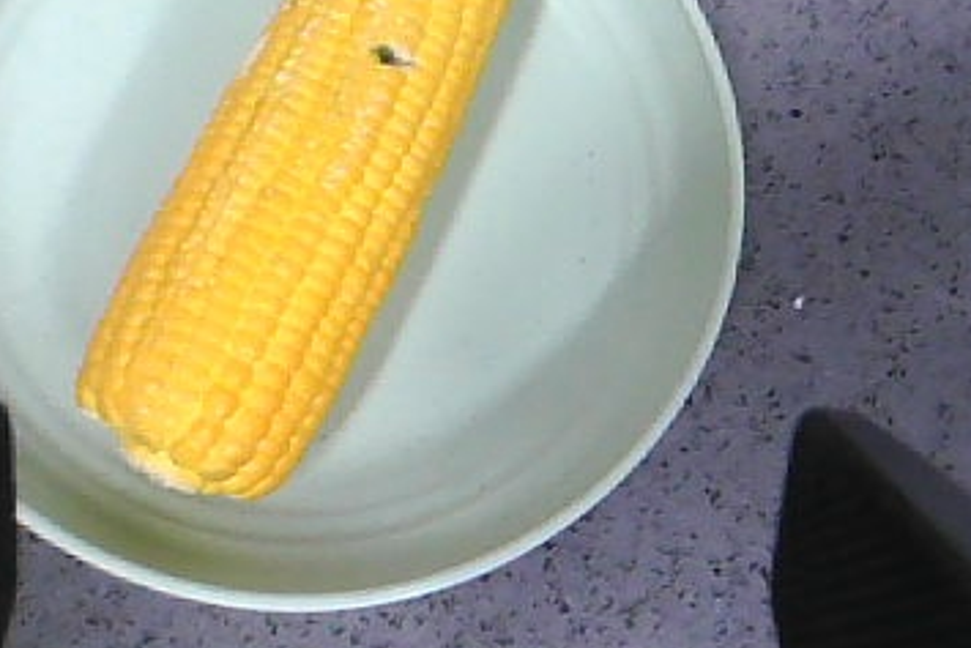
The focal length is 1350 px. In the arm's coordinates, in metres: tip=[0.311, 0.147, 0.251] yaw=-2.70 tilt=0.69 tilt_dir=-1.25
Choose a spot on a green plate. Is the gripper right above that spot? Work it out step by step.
Green plate: at (61, 34)
Going straight down, the gripper lands at: (317, 541)
Gap right in the picture ≈ -0.061 m
Gap up in the picture ≈ 0.108 m
Picture right, in the arm's axes = (cos(yaw), sin(yaw)) = (cos(-2.70), sin(-2.70)) = (-0.904, -0.427)
Picture up, in the arm's axes = (-sin(yaw), cos(yaw)) = (0.427, -0.904)
Move = gap right × picture right + gap up × picture up = -0.061 × (-0.904, -0.427) + 0.108 × (0.427, -0.904) = (0.101, -0.072) m
New position = tip + move = (0.311, 0.147) + (0.101, -0.072) = (0.412, 0.075) m
Length of the move = √(0.101² + (-0.072)²) = 0.124 m
Lined up (within 0.02 m)? 0.124 ≥ 0.02, so no
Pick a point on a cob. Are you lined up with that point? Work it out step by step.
Cob: at (255, 280)
Going straight down, the gripper lands at: (317, 541)
Gap right in the picture ≈ -0.015 m
Gap up in the picture ≈ 0.046 m
Picture right, in the arm's axes = (cos(yaw), sin(yaw)) = (cos(-2.70), sin(-2.70)) = (-0.904, -0.427)
Picture up, in the arm's axes = (-sin(yaw), cos(yaw)) = (0.427, -0.904)
Move = gap right × picture right + gap up × picture up = -0.015 × (-0.904, -0.427) + 0.046 × (0.427, -0.904) = (0.033, -0.035) m
New position = tip + move = (0.311, 0.147) + (0.033, -0.035) = (0.344, 0.112) m
Length of the move = √(0.033² + (-0.035)²) = 0.048 m
Lined up (within 0.02 m)? 0.048 ≥ 0.02, so no
